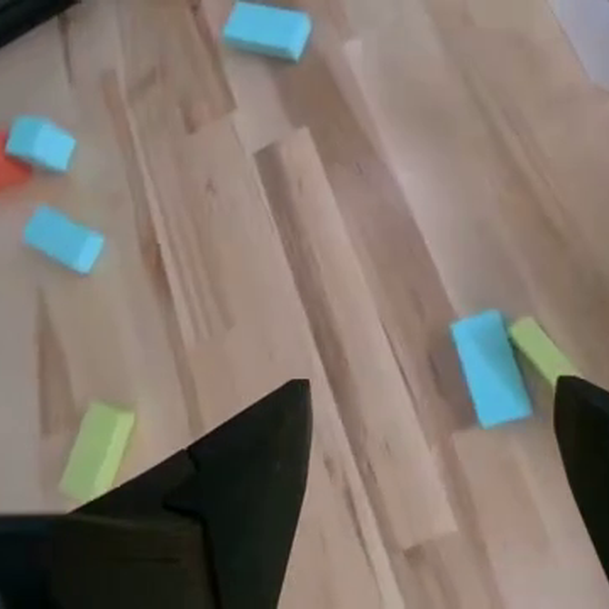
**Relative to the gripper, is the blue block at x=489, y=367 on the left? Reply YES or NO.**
NO

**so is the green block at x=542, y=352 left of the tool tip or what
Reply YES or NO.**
NO

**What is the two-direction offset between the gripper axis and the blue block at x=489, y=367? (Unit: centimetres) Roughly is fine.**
Shift 4cm right and 8cm down.

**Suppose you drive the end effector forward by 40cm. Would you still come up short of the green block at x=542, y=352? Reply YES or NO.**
NO

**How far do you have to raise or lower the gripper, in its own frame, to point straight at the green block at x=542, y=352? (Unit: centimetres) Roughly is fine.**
Move 7cm down.

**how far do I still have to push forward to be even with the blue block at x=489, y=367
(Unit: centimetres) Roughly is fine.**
17cm along the approach axis.

